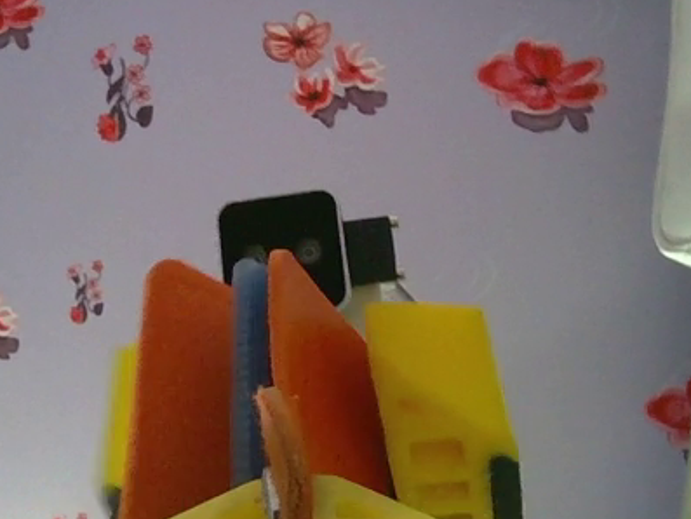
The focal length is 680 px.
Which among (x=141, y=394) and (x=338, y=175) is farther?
(x=338, y=175)

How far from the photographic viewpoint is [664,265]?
657 mm

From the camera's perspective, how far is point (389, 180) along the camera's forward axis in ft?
2.225

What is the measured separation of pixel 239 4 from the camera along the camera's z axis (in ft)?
2.254

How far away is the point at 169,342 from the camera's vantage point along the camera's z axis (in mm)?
139

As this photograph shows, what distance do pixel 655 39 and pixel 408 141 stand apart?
249 mm

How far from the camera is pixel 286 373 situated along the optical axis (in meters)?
0.115

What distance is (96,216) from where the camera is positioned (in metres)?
0.690

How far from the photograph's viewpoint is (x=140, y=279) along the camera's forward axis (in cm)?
68.7

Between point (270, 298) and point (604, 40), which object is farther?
point (604, 40)

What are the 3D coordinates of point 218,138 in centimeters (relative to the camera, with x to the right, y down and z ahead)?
(-13.1, -12.4, 68.7)

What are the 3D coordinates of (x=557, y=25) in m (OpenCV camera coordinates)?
(0.204, -0.226, 0.667)

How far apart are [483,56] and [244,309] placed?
0.605 meters

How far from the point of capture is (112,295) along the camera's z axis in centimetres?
68.8

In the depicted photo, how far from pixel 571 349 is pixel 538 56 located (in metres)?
0.283

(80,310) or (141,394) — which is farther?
(80,310)

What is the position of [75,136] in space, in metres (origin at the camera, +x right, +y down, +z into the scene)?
(-0.285, -0.130, 0.691)

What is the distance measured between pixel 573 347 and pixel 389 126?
0.907 feet

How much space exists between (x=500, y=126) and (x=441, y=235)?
121 mm

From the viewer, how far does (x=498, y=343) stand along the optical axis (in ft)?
2.194

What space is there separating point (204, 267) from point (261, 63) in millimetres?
217
